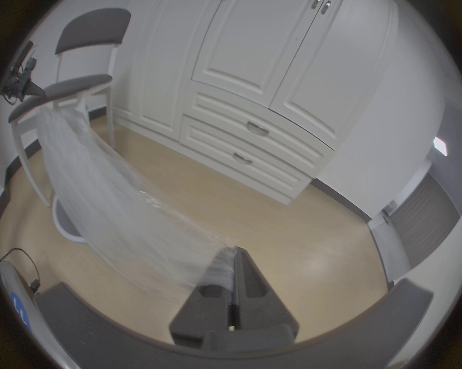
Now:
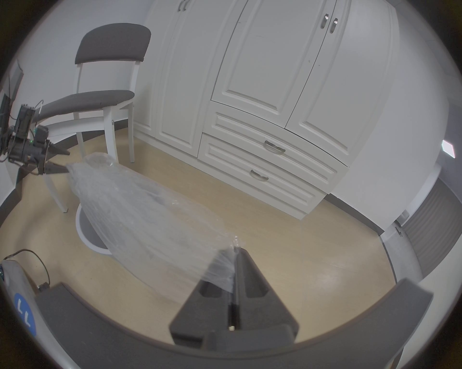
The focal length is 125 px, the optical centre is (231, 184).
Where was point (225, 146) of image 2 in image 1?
[207, 128]
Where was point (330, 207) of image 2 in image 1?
[316, 192]
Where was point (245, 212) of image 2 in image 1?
[228, 197]
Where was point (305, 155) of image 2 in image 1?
[290, 137]
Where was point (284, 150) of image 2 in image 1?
[268, 132]
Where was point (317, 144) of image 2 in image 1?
[304, 126]
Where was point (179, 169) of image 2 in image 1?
[160, 154]
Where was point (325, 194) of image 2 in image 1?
[311, 178]
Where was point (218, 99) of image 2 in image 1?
[199, 78]
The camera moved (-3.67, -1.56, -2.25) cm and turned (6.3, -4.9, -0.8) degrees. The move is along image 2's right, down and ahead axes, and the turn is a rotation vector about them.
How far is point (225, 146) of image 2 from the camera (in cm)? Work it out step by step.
Match in image 1: (207, 128)
Lens distortion: small
Corrected for the turn = (207, 128) rotated by (-6.3, 4.9, 0.8) degrees = (219, 144)
Shift in x = 219 - 225 = -6 px, too small to triangulate
Depth: about 67.5 cm
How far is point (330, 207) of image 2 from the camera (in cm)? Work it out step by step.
Match in image 1: (316, 192)
Lens distortion: too large to triangulate
Depth: about 104.8 cm
